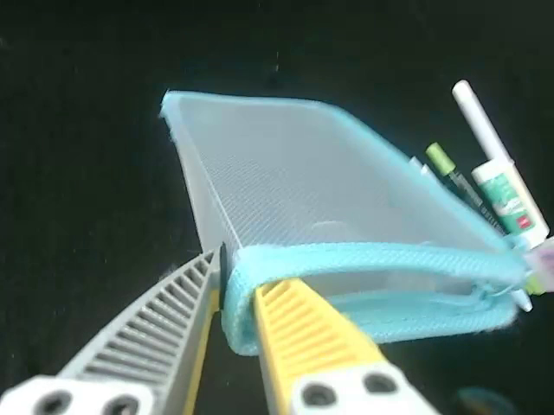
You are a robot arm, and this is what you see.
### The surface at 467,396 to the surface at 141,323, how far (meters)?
0.277 m

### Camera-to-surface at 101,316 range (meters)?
0.272 m

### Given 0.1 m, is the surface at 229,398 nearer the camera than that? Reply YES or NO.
NO

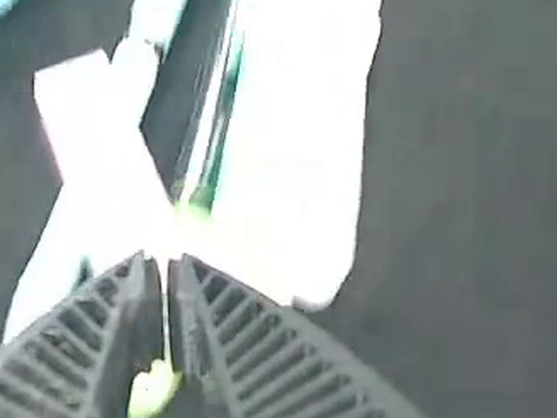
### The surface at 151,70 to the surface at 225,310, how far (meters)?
0.093 m

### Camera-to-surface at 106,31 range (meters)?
0.200 m

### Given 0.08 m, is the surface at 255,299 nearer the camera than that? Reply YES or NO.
NO

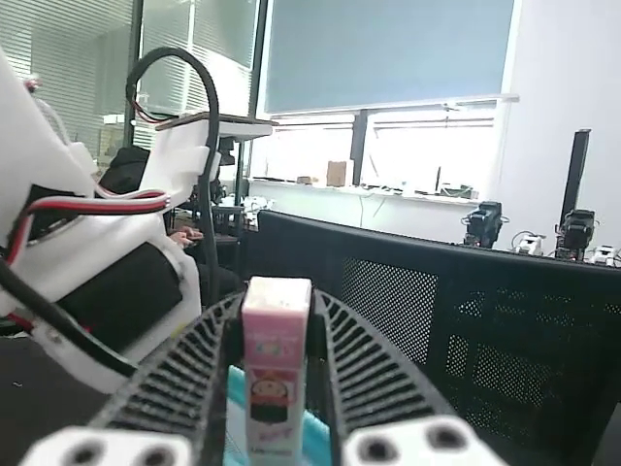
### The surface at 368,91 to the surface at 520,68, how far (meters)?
0.925 m

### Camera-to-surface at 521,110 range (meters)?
2.313 m

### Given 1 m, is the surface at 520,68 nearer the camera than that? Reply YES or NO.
NO

